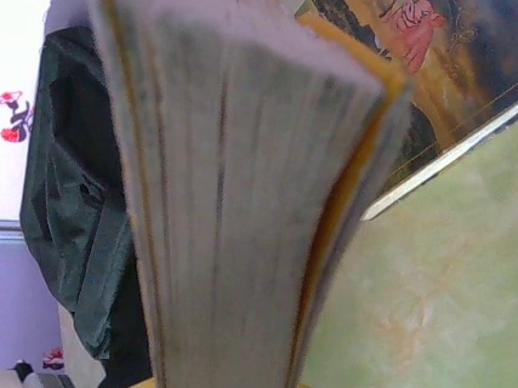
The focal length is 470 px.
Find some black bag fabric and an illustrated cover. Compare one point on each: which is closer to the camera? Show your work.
Black bag fabric: pixel (77, 233), depth: about 44.6 cm
Illustrated cover: pixel (478, 3), depth: about 20.7 cm
Depths: 20.7 < 44.6
Answer: illustrated cover
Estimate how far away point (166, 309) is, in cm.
4.9
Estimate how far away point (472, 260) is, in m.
0.22
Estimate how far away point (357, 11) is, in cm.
26.7
